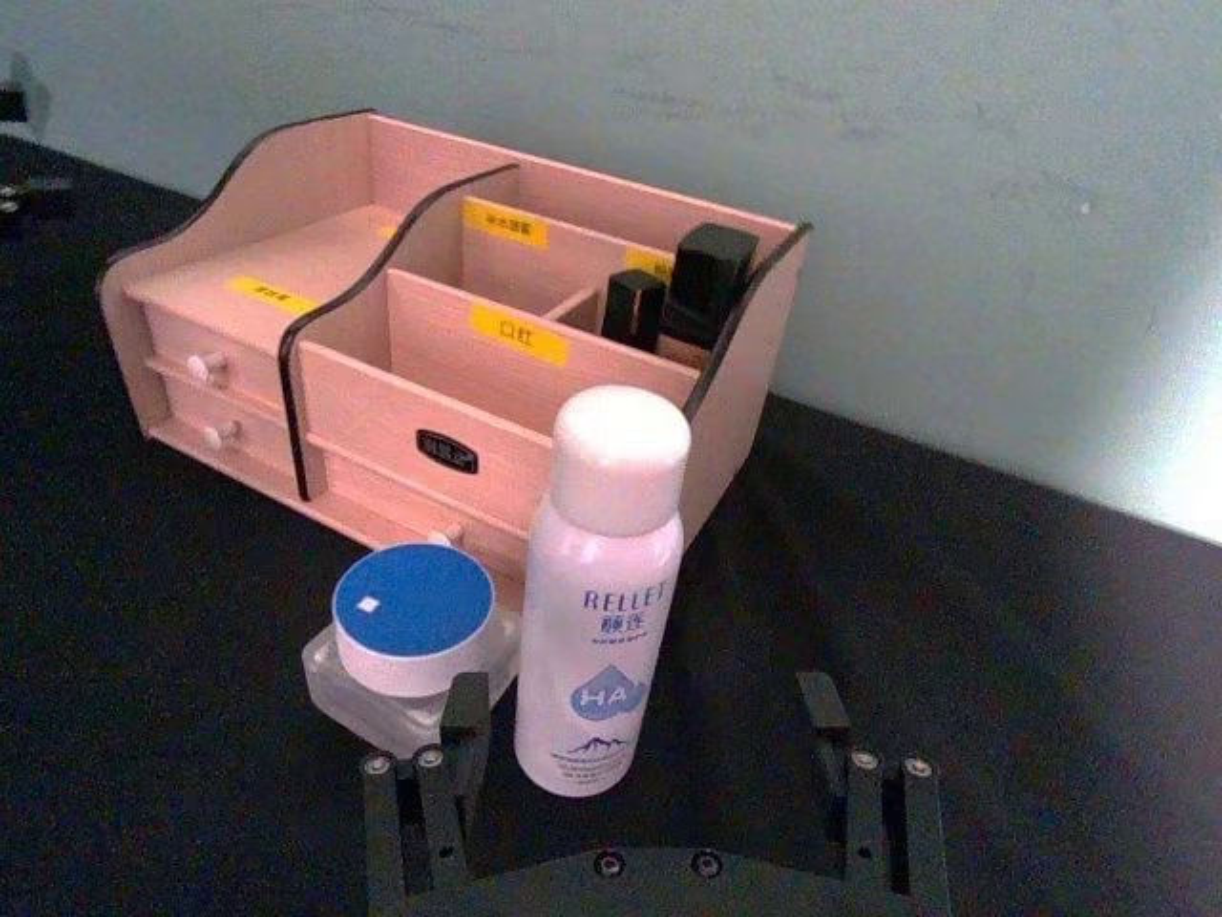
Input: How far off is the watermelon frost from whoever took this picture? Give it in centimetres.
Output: 24.2
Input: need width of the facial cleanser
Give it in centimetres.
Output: 4.1
